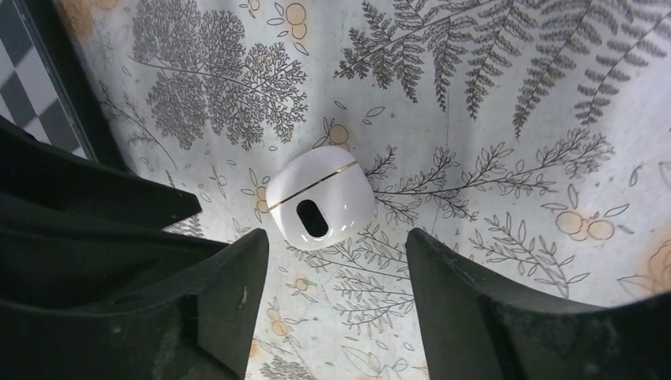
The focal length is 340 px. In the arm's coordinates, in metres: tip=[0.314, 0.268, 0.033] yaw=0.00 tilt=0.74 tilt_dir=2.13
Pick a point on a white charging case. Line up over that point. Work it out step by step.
White charging case: at (320, 198)
Going straight down, the gripper lands at: (344, 230)
Offset right in the image ≈ -0.011 m
Offset up in the image ≈ 0.015 m
Image right, in the arm's axes = (cos(yaw), sin(yaw)) = (cos(0.00), sin(0.00)) = (1.000, 0.000)
Image up, in the arm's axes = (-sin(yaw), cos(yaw)) = (0.000, 1.000)
Move = offset right × image right + offset up × image up = -0.011 × (1.000, 0.000) + 0.015 × (0.000, 1.000) = (-0.011, 0.015) m
Target = tip + move = (0.314, 0.268) + (-0.011, 0.015) = (0.303, 0.283) m
Length of the move = √((-0.011)² + 0.015²) = 0.019 m
Already lined up (within 0.02 m)? 0.019 < 0.02, so yes
